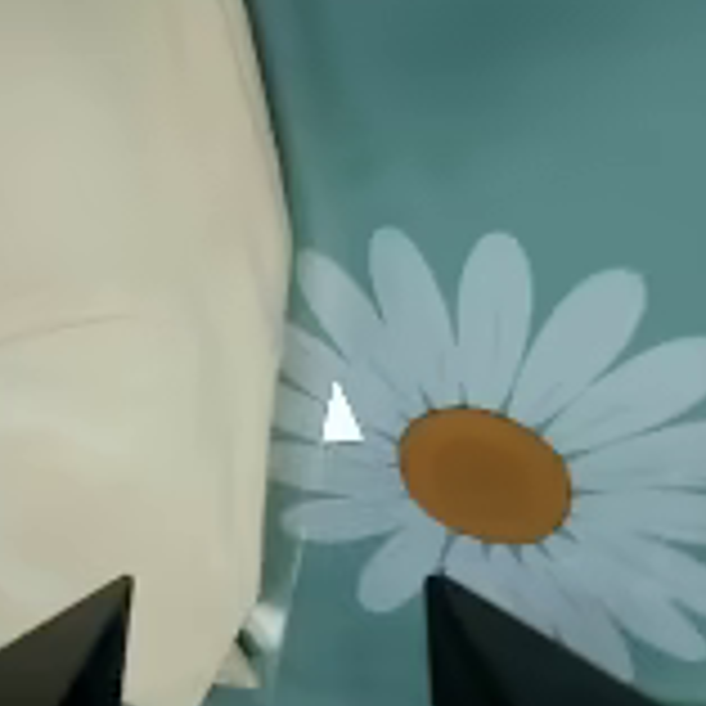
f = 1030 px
Find the distance between the spot at pixel x=573, y=555 and the camera. Answer in cm.

approx. 25.2 cm

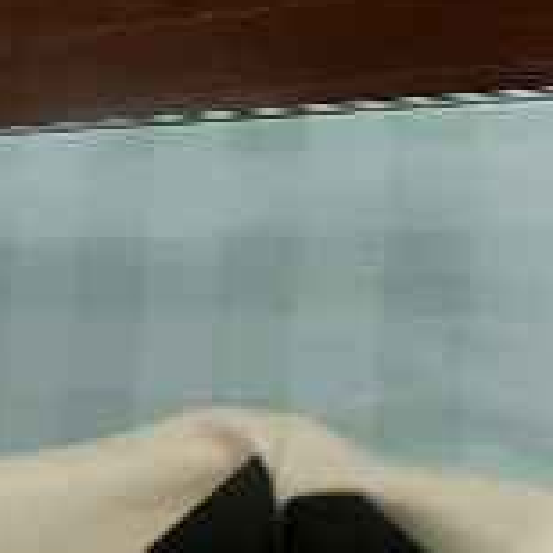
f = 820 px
Find the distance between the spot at pixel x=163, y=339 and the camera. Answer in cm.

approx. 41.2 cm

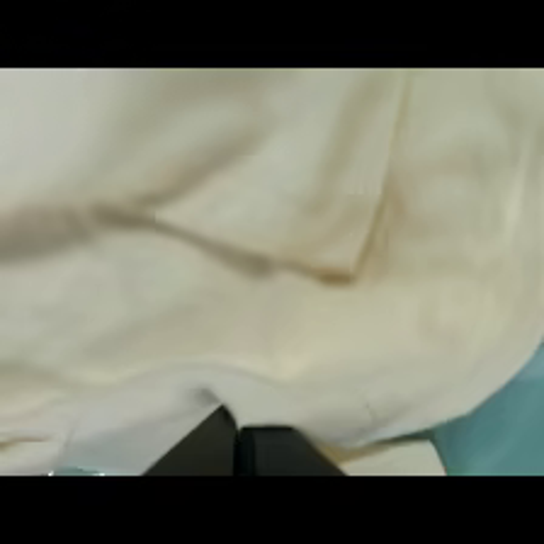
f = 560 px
Find the distance between the spot at pixel x=275, y=445 and the camera. Answer in cm.

approx. 14.9 cm

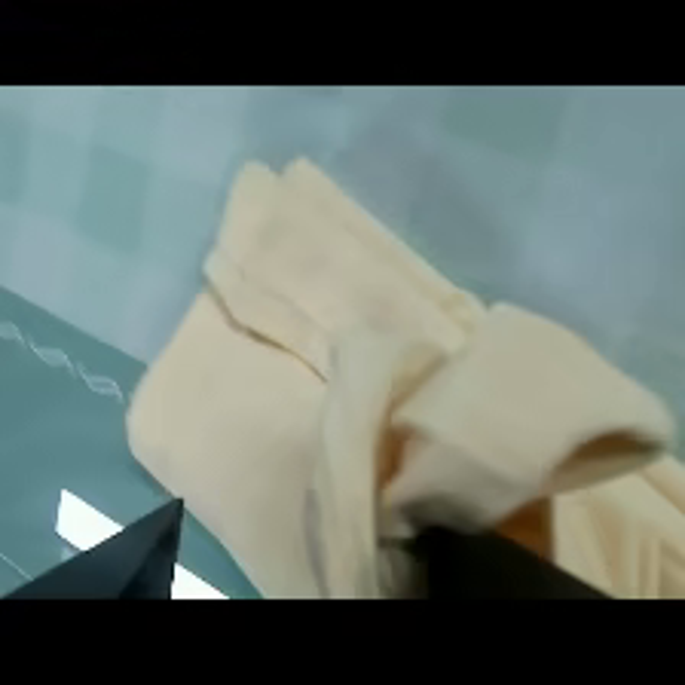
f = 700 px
Find the distance between the spot at pixel x=181, y=233 and the camera. Answer in cm.

approx. 31.6 cm

